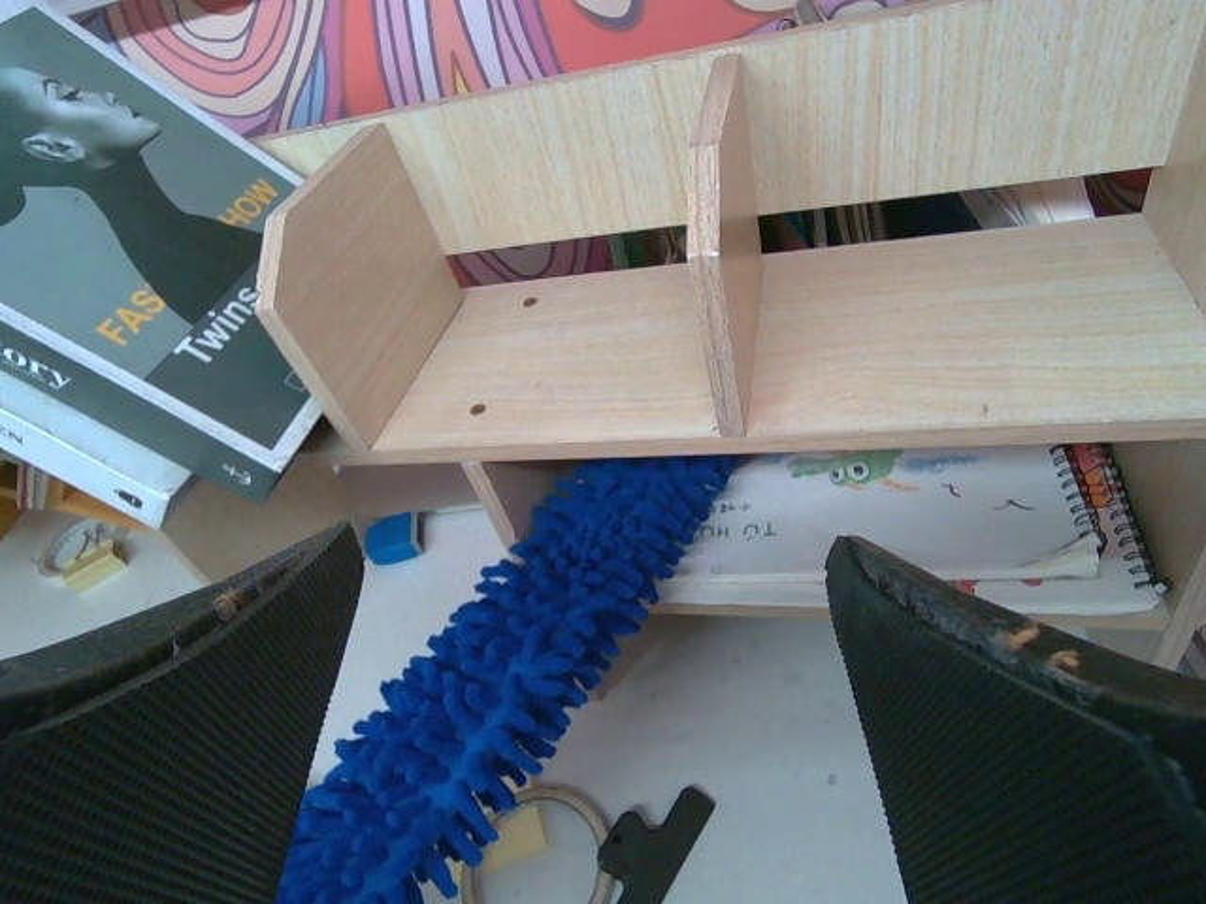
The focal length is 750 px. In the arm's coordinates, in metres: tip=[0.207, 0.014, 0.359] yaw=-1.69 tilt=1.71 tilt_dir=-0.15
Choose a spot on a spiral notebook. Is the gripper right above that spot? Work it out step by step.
Spiral notebook: pixel (905, 518)
Going straight down, the gripper lands at: (685, 785)
Offset right in the picture ≈ 0.116 m
Offset up in the picture ≈ 0.176 m
Picture right, in the arm's axes = (cos(yaw), sin(yaw)) = (cos(-1.69), sin(-1.69)) = (-0.119, -0.993)
Picture up, in the arm's axes = (-sin(yaw), cos(yaw)) = (0.993, -0.119)
Move = offset right · picture right + offset up · picture up = 0.116 · (-0.119, -0.993) + 0.176 · (0.993, -0.119) = (0.161, -0.136) m
Target = tip + move = (0.207, 0.014) + (0.161, -0.136) = (0.368, -0.122) m
Distance to move = √(0.161² + (-0.136)²) = 0.211 m
Lined up (within 0.02 m)? 0.211 ≥ 0.02, so no
